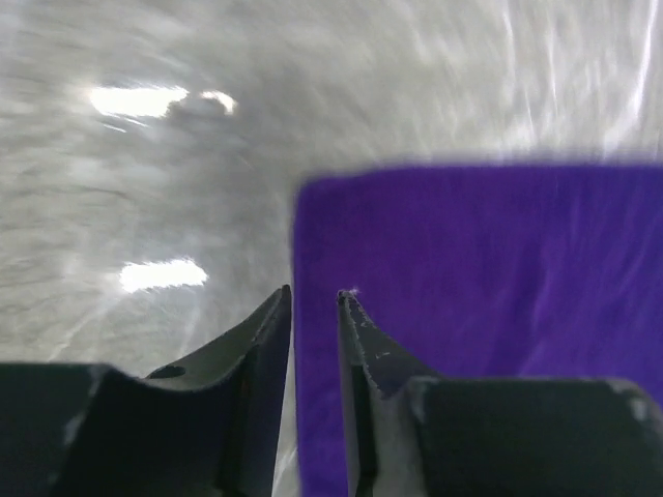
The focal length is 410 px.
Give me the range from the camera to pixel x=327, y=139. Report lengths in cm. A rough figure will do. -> 25 cm
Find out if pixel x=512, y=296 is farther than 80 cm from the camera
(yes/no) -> no
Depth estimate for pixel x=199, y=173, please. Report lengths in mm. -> 234 mm
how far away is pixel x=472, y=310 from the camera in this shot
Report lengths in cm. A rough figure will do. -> 32 cm
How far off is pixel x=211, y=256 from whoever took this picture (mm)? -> 251 mm
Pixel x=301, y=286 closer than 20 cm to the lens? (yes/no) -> no
